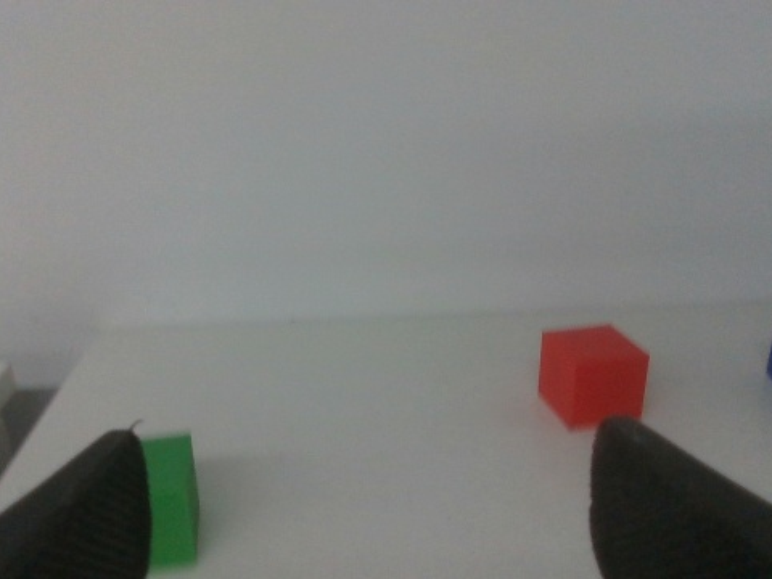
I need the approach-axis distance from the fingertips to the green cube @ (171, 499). 19.3 centimeters.
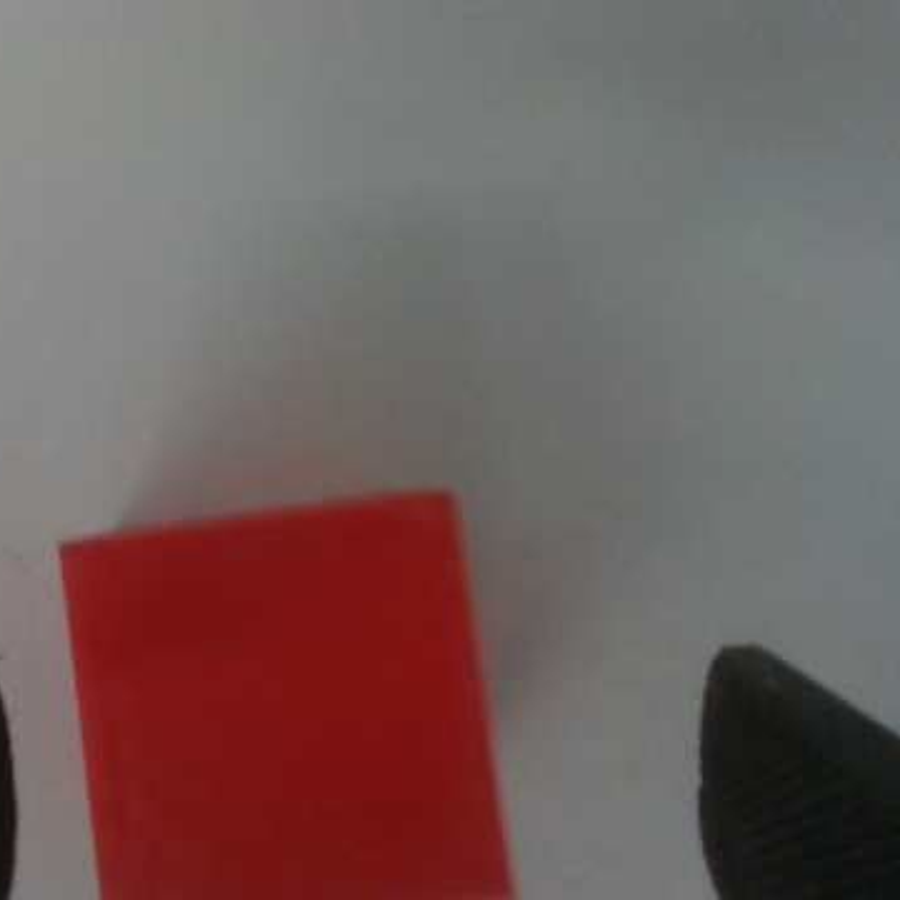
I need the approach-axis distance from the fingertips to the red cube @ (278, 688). 2.5 centimeters.
